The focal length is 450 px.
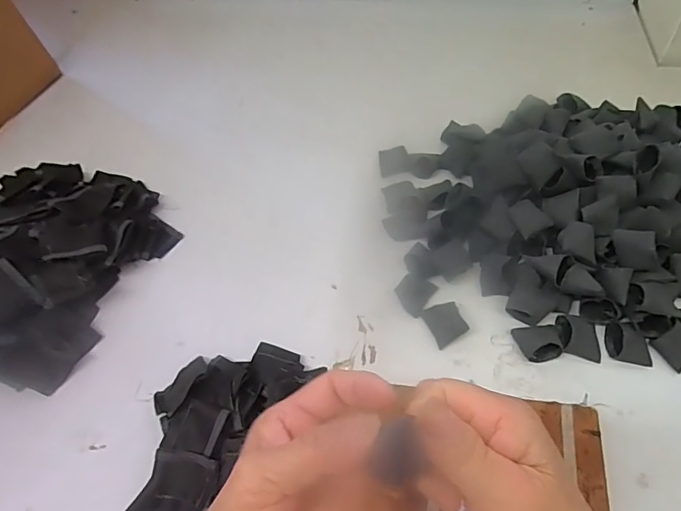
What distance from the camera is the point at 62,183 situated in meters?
0.542

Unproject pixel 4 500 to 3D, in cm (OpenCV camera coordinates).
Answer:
(-28.4, 20.8, 41.5)

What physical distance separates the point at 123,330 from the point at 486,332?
370 mm

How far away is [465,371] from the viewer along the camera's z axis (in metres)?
0.416

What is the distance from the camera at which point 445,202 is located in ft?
1.642

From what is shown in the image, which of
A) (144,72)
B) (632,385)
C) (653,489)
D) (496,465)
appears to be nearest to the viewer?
(496,465)

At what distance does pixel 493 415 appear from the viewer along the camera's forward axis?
0.197 meters

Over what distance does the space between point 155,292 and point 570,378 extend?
1.411 feet

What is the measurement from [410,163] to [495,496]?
0.432m

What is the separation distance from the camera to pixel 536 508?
0.169 meters

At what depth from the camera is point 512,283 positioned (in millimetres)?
438

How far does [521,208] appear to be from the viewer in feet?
1.472

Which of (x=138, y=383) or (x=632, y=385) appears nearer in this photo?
(x=632, y=385)

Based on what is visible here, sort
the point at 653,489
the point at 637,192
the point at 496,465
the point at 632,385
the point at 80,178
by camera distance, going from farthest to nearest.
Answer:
the point at 80,178
the point at 637,192
the point at 632,385
the point at 653,489
the point at 496,465

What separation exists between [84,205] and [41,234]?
51mm

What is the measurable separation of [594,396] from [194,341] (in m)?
0.387

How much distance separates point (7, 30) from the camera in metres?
0.669

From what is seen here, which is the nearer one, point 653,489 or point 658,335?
point 653,489

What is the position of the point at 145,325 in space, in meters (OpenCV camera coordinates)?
(-0.197, 0.072, 0.486)

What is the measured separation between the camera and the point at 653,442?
0.363m

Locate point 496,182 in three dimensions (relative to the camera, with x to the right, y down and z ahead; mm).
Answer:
(164, -75, 457)

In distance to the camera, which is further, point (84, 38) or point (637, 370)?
point (84, 38)

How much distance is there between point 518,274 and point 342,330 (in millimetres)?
185
